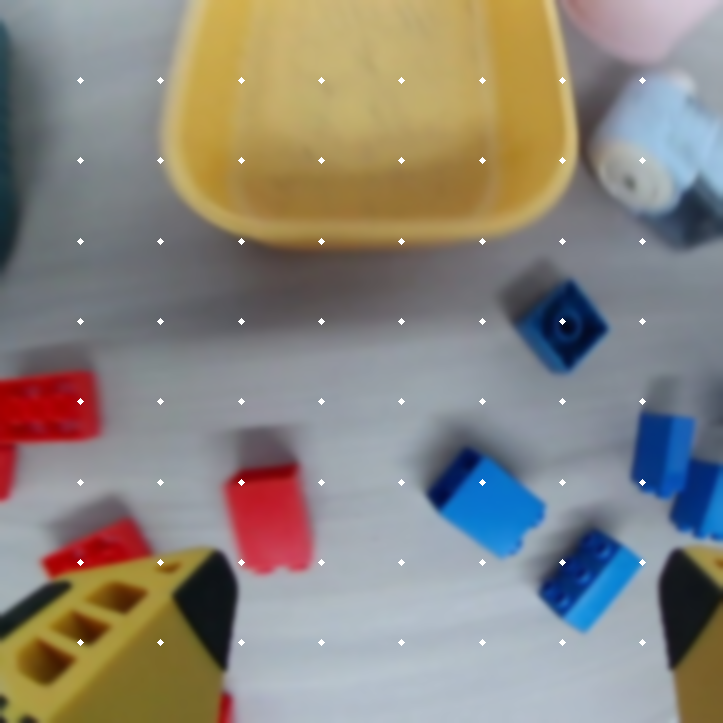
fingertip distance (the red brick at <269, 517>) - 0.119 meters.
